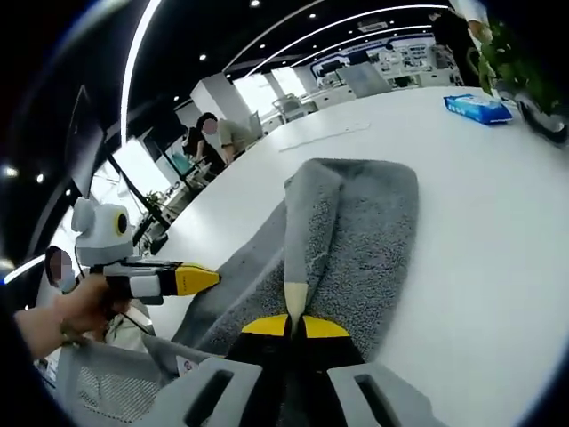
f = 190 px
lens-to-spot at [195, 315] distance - 16 centimeters
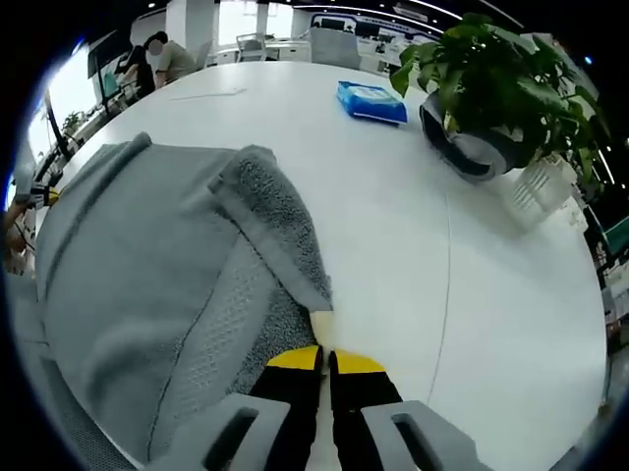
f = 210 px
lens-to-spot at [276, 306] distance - 13 centimeters
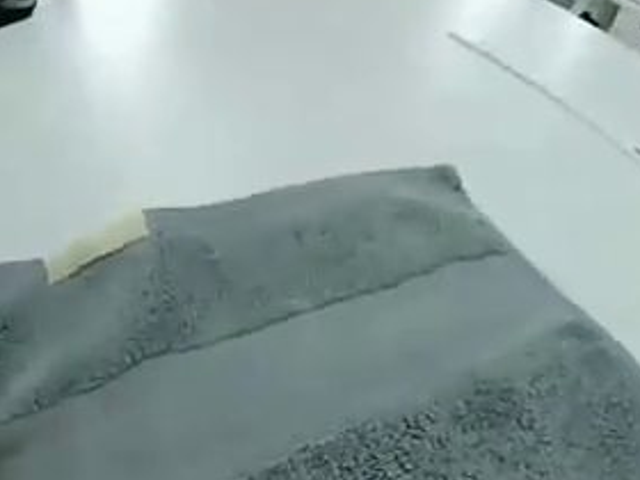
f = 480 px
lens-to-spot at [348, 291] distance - 17 centimeters
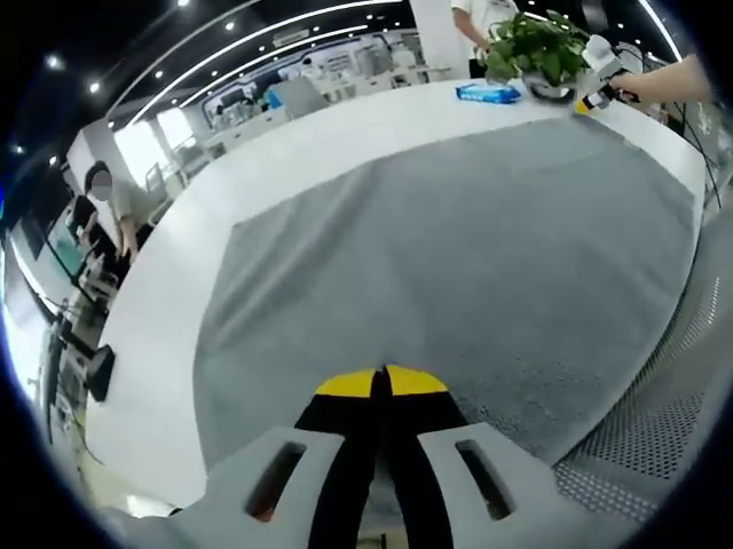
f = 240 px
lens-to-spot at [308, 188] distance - 30 centimeters
